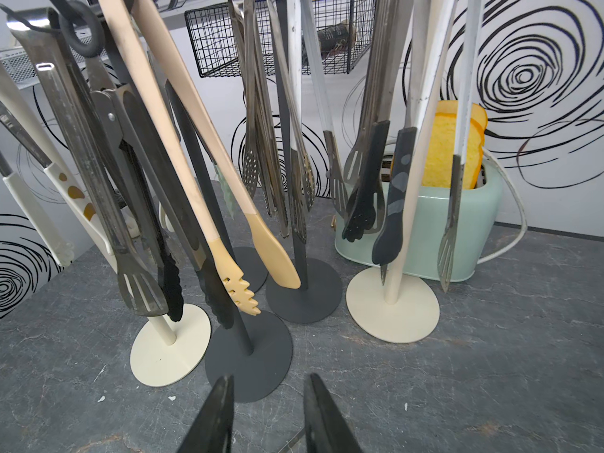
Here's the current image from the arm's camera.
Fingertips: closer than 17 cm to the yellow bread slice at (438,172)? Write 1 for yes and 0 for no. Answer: 0
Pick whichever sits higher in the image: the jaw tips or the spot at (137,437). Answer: the jaw tips
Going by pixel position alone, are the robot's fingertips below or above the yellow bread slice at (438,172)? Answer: below
